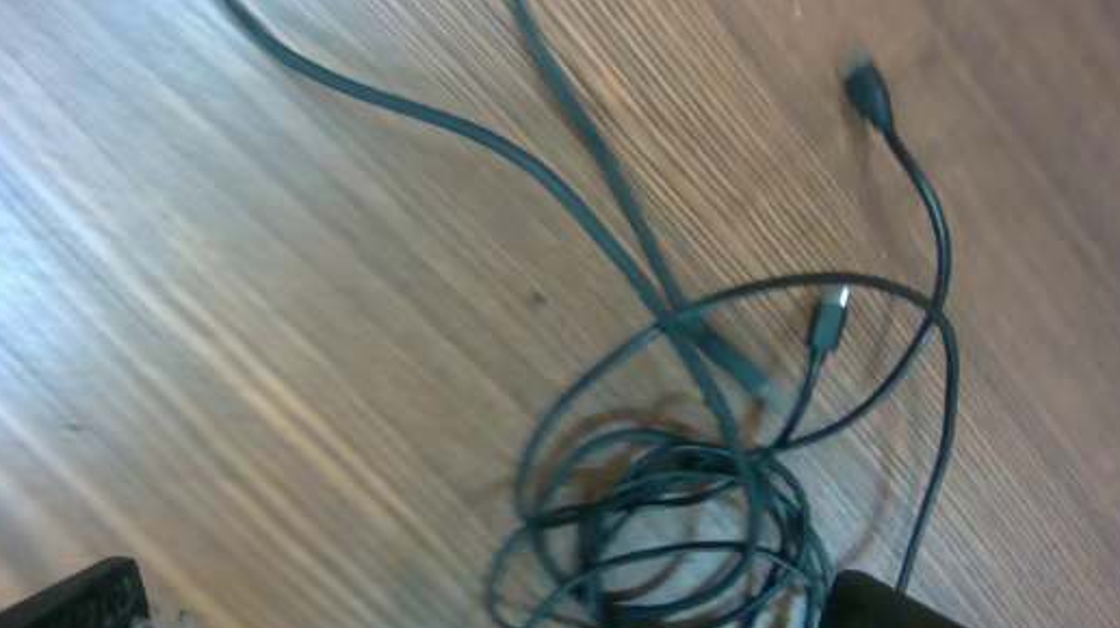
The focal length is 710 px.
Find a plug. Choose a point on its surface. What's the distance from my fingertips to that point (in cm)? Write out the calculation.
Where the fingertips would meet: at (486, 603), depth ≈ 9.5 cm
Plug: at (865, 83), depth ≈ 22.8 cm
Forward = object depth - fingertip depth = 22.8 - 9.5 = 13.3 cm
Right of the fingertips ≈ 12.3 cm
Down from the fingertips ≈ -12.3 cm
Distance = √(forward² + right² + down²) = √(13.3² + 12.3² + (-12.3)²) = 21.9 cm
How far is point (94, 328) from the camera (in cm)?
22.8
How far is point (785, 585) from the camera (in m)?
0.272
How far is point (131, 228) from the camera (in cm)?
22.1
